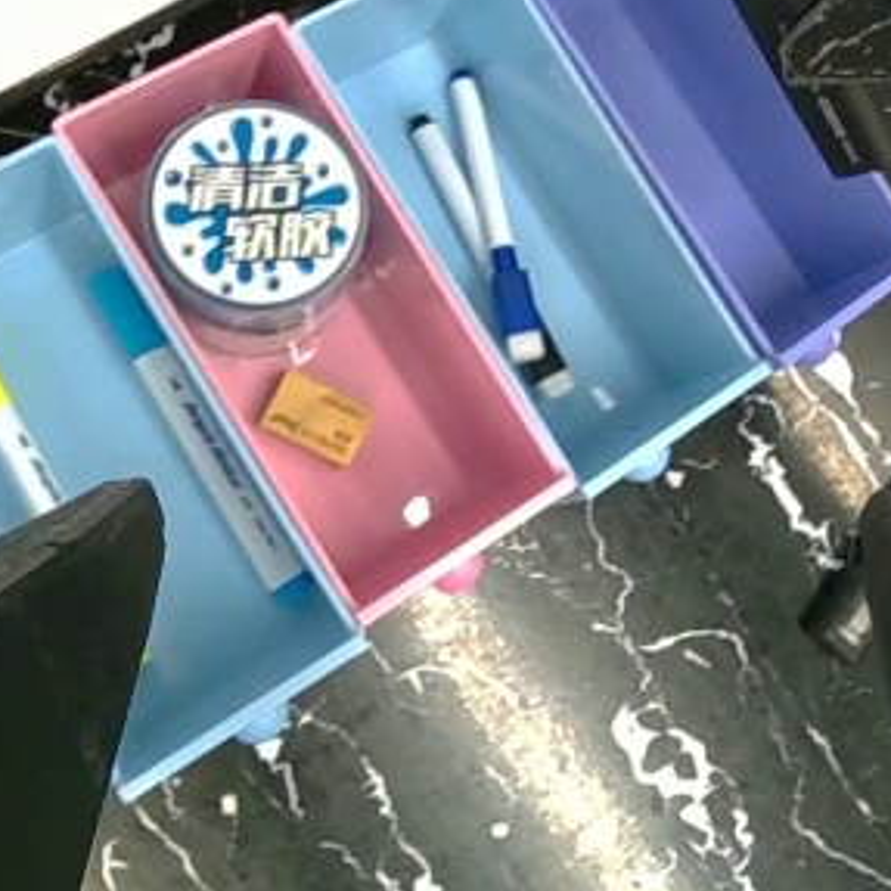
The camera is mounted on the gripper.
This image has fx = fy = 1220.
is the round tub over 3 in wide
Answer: no
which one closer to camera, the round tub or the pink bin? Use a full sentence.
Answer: In the comparison between the round tub and the pink bin, the closer to the camera is the round tub.
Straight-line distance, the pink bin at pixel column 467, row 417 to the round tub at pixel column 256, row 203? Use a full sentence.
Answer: Measured in 3D, the distance from the pink bin to the round tub is 4.1 in.
